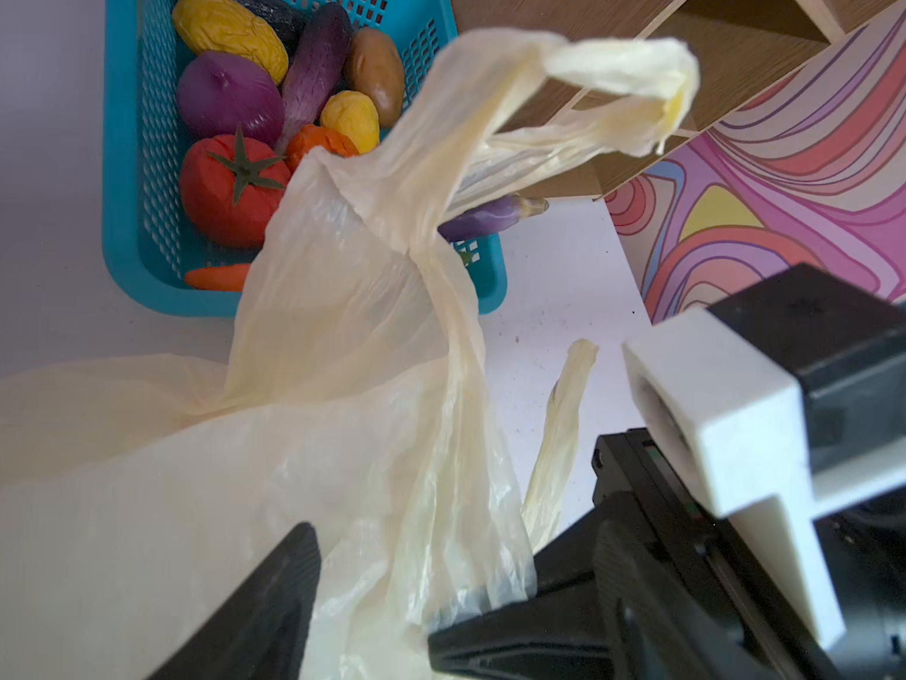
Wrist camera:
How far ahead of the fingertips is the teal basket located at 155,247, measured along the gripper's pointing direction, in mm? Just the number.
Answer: 161
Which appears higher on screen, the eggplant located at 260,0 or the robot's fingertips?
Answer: the eggplant located at 260,0
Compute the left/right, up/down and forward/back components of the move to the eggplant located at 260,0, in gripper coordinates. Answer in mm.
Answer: left 172 / up 172 / forward 378
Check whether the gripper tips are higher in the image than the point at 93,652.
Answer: yes
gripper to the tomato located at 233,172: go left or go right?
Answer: left
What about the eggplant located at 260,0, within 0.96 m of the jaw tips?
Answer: yes
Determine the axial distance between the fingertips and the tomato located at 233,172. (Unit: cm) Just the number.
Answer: 23.2
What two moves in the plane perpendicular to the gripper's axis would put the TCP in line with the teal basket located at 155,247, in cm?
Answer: left 17.1 / up 2.3
